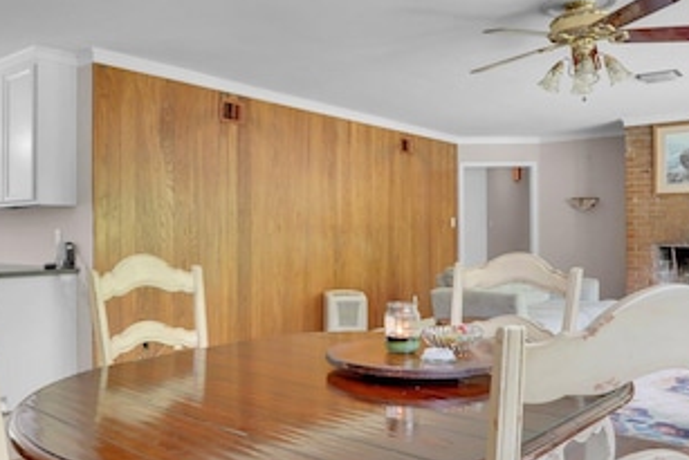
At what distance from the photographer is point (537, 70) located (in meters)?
5.03

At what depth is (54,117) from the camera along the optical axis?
4012 mm

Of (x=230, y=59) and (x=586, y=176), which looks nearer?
(x=230, y=59)

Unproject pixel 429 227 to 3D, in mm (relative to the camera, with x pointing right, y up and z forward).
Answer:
(923, 26, 7747)

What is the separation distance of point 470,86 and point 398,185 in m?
1.85

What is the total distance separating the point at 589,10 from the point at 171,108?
2.63m

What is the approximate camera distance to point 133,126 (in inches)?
167

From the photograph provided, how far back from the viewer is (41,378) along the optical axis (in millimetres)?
3883

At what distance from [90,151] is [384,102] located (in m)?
2.87

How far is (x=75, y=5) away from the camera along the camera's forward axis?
10.7ft

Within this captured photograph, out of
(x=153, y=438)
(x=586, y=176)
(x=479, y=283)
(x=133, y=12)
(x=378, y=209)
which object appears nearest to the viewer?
(x=153, y=438)

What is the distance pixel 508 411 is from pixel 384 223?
20.1 ft

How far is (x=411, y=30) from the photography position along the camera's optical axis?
3.95 m

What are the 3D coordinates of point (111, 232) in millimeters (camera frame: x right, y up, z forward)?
(-1506, -15, 4090)

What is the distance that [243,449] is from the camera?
1.09 meters

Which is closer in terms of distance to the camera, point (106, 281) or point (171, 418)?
point (171, 418)

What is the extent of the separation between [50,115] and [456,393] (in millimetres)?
3414

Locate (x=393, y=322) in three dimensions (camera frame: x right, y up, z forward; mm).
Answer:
(127, -256, 1881)

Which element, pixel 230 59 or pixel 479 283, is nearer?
pixel 479 283

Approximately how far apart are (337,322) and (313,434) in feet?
15.4

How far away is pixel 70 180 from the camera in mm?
4086

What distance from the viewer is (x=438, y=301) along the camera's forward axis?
4.89 meters

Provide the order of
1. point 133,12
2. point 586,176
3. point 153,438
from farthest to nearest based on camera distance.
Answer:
point 586,176, point 133,12, point 153,438
